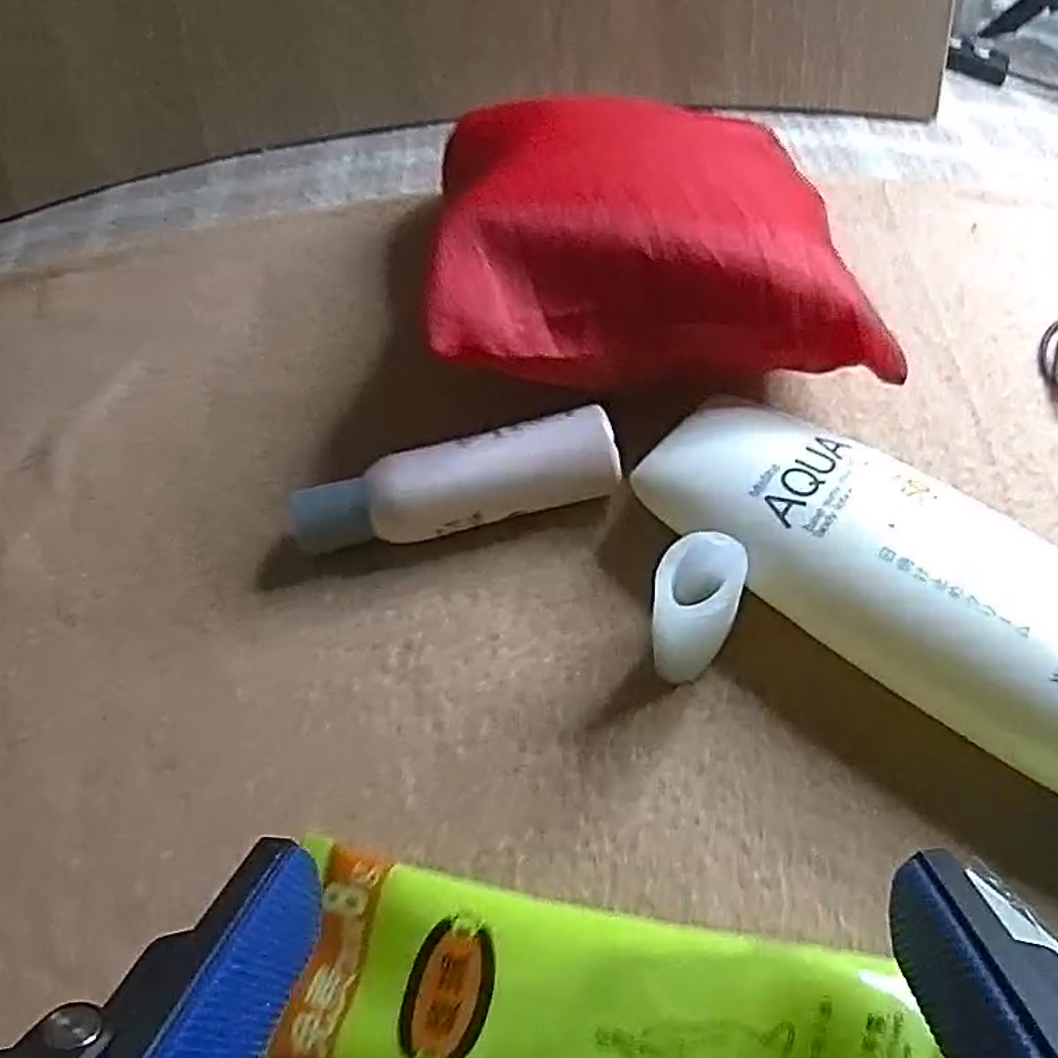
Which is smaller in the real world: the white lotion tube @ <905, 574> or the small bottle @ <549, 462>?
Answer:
The small bottle
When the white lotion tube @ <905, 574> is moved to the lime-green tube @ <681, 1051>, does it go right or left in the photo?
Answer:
Left
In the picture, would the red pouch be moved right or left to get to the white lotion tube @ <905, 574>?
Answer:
Right
